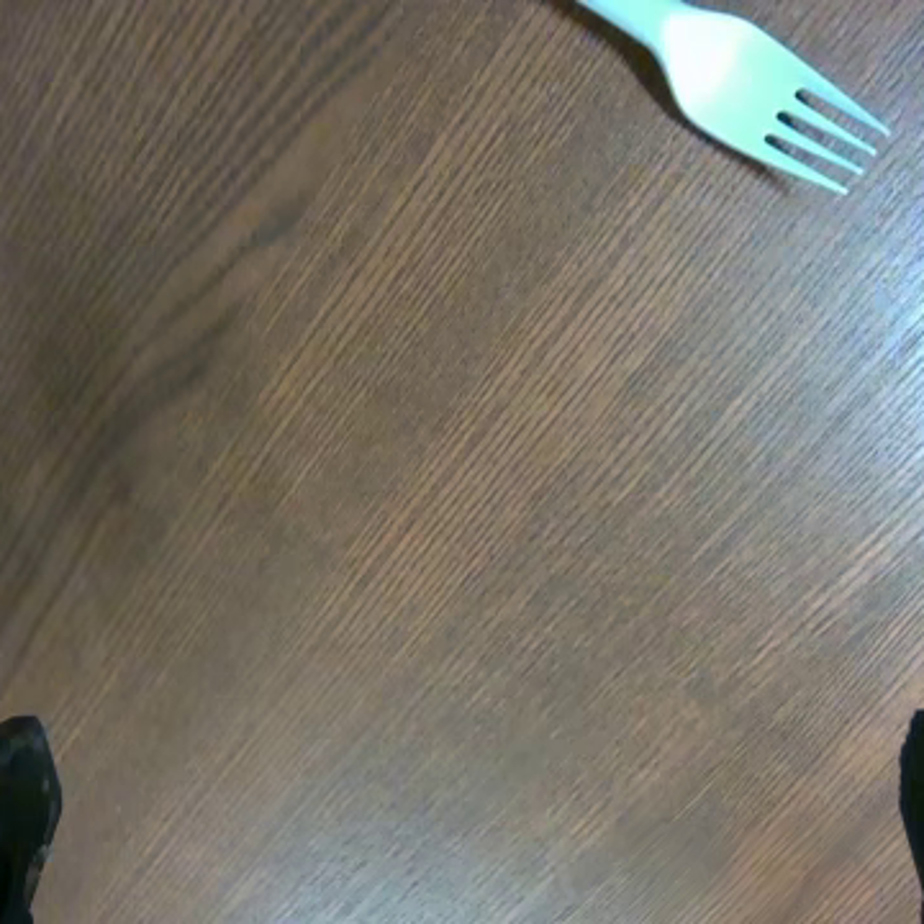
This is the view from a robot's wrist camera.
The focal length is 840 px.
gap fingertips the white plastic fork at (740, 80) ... 7.2 in
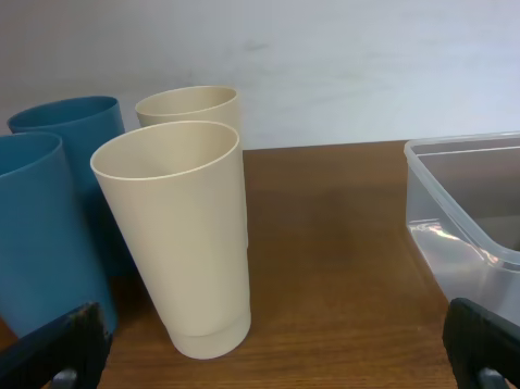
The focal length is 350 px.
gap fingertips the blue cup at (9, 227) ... 7.8 in
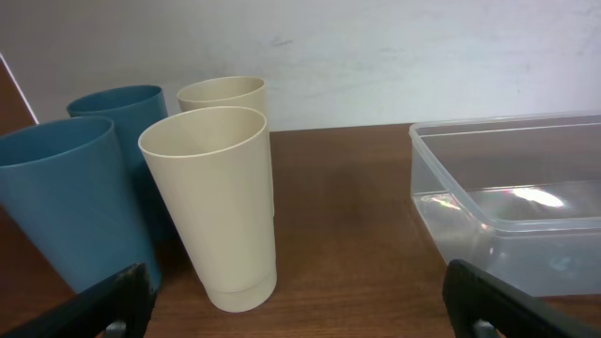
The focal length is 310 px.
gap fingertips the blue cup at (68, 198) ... 7.9 in
